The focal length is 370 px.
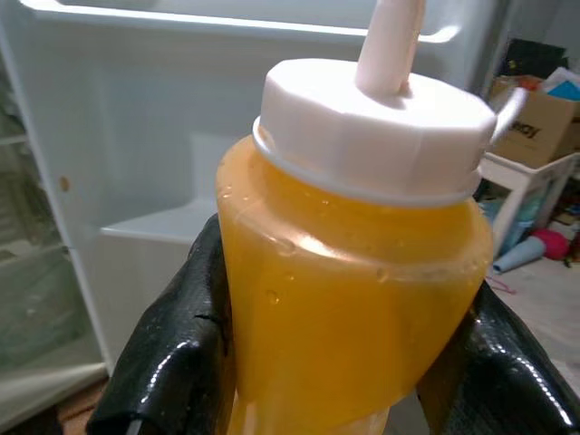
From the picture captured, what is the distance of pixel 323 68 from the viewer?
0.068 metres

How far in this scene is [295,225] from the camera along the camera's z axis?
2.18 inches

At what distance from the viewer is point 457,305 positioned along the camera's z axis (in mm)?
59

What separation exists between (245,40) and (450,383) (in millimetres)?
287

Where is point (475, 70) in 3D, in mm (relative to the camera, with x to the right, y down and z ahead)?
(133, -103, 257)

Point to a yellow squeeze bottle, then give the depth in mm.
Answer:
(353,300), 54 mm

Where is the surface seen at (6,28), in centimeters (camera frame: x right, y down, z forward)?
(-20.8, -13.6, 26.4)

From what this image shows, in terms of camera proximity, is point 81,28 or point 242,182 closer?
point 242,182

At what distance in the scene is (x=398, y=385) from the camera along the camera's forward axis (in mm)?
64

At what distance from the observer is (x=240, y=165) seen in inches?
2.52

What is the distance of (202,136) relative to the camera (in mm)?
375

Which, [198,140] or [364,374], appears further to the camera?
[198,140]

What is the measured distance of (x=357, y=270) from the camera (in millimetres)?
53

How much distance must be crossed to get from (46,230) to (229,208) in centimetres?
64.3

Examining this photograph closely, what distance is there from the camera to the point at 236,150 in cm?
6.7

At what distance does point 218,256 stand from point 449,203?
42 millimetres

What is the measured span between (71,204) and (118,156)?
67 mm
